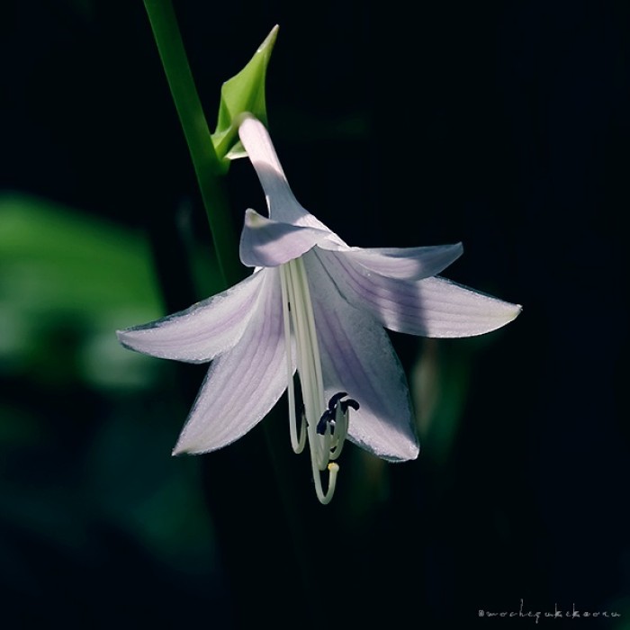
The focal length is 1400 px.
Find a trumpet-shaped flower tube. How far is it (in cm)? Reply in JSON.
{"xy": [315, 330], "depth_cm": 17.1}
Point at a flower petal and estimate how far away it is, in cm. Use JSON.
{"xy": [362, 371], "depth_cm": 17.2}
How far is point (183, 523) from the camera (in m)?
0.215
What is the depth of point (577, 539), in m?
0.220
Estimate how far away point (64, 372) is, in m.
0.206
